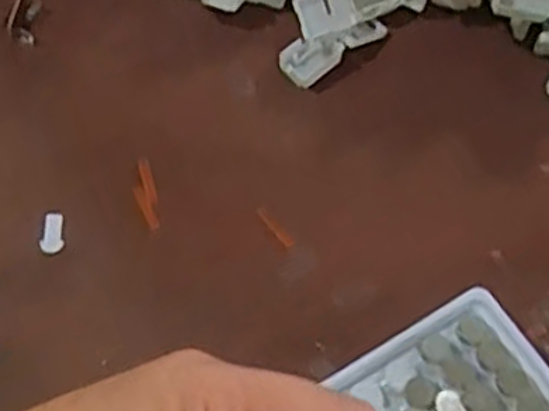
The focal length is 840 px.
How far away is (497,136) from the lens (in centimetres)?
38.6

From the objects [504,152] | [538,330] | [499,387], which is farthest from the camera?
[504,152]

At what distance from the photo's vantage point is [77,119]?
1.226 feet

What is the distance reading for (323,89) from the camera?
0.391 m

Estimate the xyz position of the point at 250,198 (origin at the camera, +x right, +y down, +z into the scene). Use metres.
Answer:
(-0.010, -0.003, 0.362)

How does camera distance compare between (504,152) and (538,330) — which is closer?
(538,330)

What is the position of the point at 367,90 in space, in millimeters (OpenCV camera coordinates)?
(42, -53, 393)

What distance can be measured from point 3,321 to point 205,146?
4.57 inches

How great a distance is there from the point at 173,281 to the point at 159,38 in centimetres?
12.5

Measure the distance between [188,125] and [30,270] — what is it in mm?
97

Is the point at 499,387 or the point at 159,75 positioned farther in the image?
the point at 159,75

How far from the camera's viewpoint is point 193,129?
0.377 metres

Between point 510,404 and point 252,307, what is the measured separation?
103 millimetres

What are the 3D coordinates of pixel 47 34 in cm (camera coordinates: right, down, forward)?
(-10.9, -8.3, 39.6)

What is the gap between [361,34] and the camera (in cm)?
39.6

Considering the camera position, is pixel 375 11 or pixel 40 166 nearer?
pixel 40 166

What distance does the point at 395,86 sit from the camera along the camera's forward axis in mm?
396

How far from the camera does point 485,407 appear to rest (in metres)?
0.306

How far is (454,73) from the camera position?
0.401m

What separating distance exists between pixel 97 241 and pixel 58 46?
0.105 m

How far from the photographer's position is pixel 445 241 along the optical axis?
35.7cm

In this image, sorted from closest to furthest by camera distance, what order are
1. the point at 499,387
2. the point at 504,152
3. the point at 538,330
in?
the point at 499,387
the point at 538,330
the point at 504,152

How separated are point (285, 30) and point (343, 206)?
0.094 m
